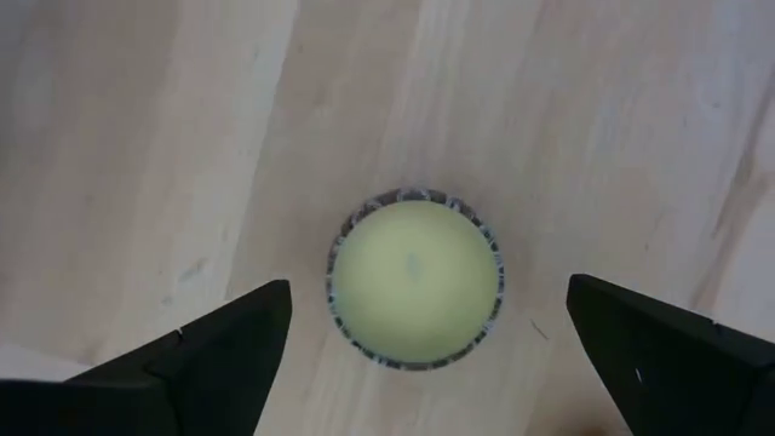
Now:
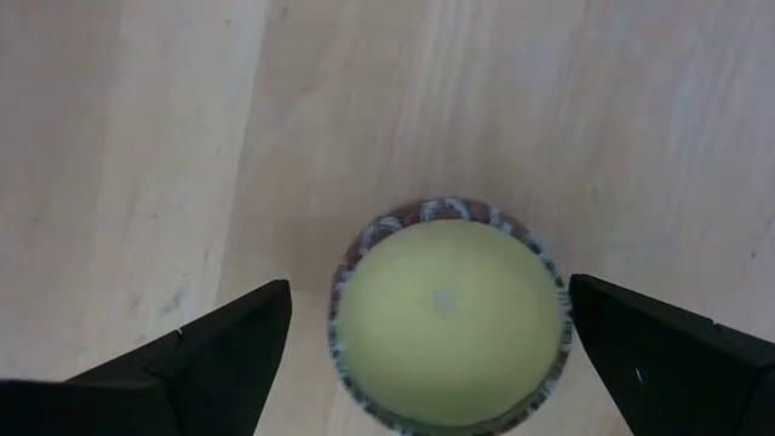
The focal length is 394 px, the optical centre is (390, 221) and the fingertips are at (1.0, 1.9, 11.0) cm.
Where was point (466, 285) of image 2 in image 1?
[430, 250]
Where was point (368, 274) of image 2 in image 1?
[357, 240]
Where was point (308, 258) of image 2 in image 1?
[306, 237]
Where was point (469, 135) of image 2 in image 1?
[436, 141]
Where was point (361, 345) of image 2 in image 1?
[350, 295]
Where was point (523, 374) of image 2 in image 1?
[470, 318]
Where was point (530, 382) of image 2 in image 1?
[476, 324]
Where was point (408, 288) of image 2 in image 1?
[382, 250]
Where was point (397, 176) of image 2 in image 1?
[379, 172]
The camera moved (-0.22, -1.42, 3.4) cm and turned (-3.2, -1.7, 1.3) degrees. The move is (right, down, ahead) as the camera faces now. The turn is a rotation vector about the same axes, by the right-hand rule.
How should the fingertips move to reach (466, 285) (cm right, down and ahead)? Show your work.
Same point in image 1: (430, 250)
Lens distortion: small
Without the rotation = (430, 250) rotated by (3.2, 1.7, -1.3) degrees = (442, 227)
Shift in y = 227 - 285 = -58 px
Pixels from centre = 227 - 221 = 6 px
Depth = (focal length * move down - pixels from centre * move ahead) / shift = (394 * (-1.42) - 6 * 3.4) / (-58) = (-559.48 - 20.4) / (-58) = -579.88 / (-58) = 10.0 cm
Right of the camera = (x - centre x) * depth / focal length = (466 - 390) * 10.0 / 394 = 1.9 cm
Down from the camera = (y - centre y) * depth / focal length = (285 - 221) * 10.0 / 394 = 1.6 cm
From the fingertips = (right, down, depth) - fingertips = (1.9, 1.6, 10.0) - (1.0, 1.9, 11.0) = (0.9, -0.3, -1.0) cm
If I closed now, would that point be between the fingertips? yes
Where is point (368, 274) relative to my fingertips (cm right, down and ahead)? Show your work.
Same point in image 1: (357, 240)
Lens distortion: small
Without the rotation = (357, 240) rotated by (3.2, 1.7, -1.3) degrees = (369, 219)
Shift in y = 219 - 274 = -55 px
Pixels from centre = 219 - 221 = -2 px
Depth = (focal length * move down - pixels from centre * move ahead) / shift = (394 * (-1.42) - (-2) * 3.4) / (-55) = (-559.48 - (-6.8)) / (-55) = -552.68 / (-55) = 10.0 cm
Right of the camera = (x - centre x) * depth / focal length = (368 - 390) * 10.0 / 394 = -0.6 cm
Down from the camera = (y - centre y) * depth / focal length = (274 - 221) * 10.0 / 394 = 1.3 cm
From the fingertips = (right, down, depth) - fingertips = (-0.6, 1.3, 10.0) - (1.0, 1.9, 11.0) = (-1.6, -0.6, -1.0) cm
If I closed now, would that point be between the fingertips? yes
